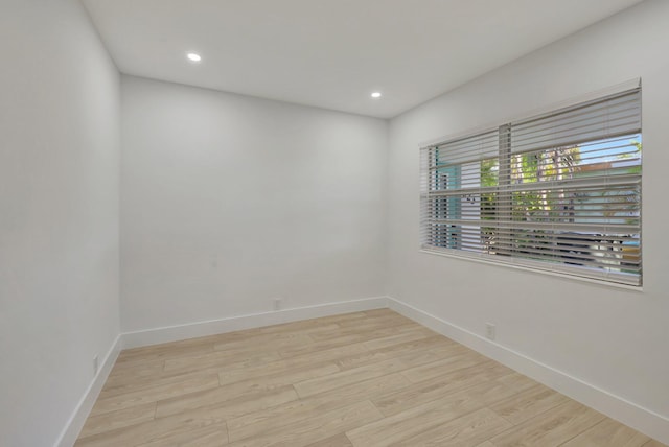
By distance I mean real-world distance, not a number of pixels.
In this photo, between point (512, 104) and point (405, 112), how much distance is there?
147 centimetres

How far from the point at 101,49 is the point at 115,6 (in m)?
0.51

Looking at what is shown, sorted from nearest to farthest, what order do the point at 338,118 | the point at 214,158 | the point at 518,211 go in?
1. the point at 518,211
2. the point at 214,158
3. the point at 338,118

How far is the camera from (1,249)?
3.54 feet

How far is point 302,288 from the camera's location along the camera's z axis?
11.7 feet

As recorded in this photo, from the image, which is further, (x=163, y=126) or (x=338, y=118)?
(x=338, y=118)

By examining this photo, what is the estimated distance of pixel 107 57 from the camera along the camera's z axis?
2342 millimetres

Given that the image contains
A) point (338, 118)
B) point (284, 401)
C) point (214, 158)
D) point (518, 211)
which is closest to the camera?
point (284, 401)

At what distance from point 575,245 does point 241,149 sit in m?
3.15

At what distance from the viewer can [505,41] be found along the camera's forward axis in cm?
219

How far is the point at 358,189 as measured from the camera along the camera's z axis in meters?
3.88

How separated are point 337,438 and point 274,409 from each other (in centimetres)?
48

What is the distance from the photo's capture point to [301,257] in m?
3.55

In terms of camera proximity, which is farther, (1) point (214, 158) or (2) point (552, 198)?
(1) point (214, 158)

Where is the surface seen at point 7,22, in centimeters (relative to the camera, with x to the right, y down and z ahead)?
(-126, -77, 111)

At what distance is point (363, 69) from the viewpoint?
2.64 m

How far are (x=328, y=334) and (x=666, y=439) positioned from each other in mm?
2453

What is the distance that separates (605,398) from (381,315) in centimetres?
218

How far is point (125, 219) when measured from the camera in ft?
9.05

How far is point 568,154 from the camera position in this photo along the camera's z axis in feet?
7.03

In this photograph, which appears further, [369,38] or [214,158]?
[214,158]

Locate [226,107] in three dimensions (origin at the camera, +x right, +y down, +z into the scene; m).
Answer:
(-1.17, -1.26, 3.12)

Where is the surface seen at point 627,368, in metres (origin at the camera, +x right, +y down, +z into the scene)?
(1.83, 0.90, 1.81)
